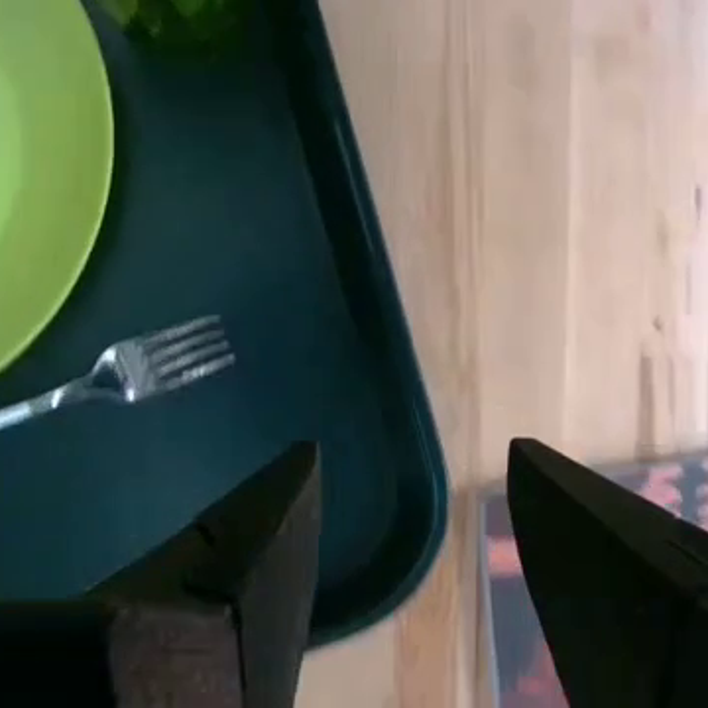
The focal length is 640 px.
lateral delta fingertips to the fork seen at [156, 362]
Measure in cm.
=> left: 10.8 cm
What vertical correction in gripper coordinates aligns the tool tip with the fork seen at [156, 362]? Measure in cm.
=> down: 5.3 cm
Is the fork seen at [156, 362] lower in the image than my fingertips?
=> no
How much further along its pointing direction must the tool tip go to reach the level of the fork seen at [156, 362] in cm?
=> about 18.1 cm
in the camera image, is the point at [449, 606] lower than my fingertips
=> yes
